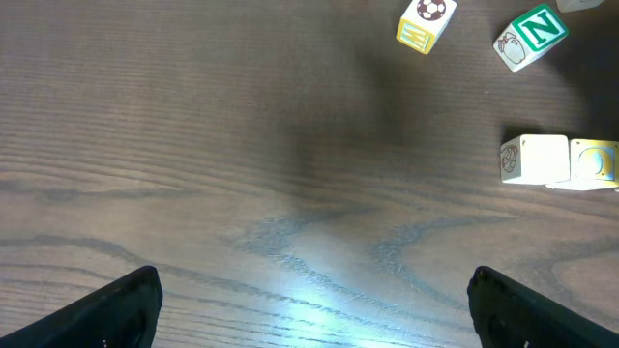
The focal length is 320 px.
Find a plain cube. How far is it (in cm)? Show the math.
Position in the image: (534, 154)
Opposite edges: (534, 134), (534, 184)
Apparent size = 184 - 134 = 50 px
Physical size: about 3.3 cm
Depth = focal length * physical size / apparent size = 320 * 3.3 / 50 = 21.1 cm
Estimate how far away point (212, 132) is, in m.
0.269
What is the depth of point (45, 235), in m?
0.275
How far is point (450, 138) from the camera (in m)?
0.246
